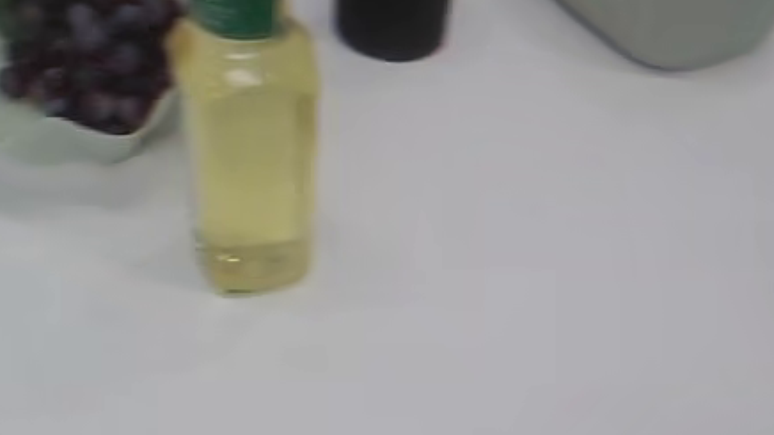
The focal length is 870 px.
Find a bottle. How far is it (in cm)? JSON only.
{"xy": [244, 61], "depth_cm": 35.5}
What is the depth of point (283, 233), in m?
0.431
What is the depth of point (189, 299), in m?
0.456
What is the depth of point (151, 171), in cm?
51.3
